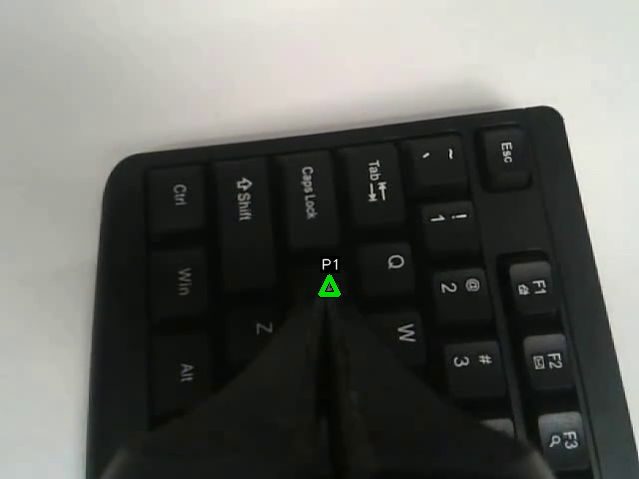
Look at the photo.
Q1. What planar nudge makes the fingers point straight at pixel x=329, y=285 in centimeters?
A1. Move the gripper 0.2 centimeters to the right and 1.0 centimeters up.

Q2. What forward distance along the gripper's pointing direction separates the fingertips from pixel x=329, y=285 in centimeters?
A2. Pixel x=329, y=285: 2.0 centimeters.

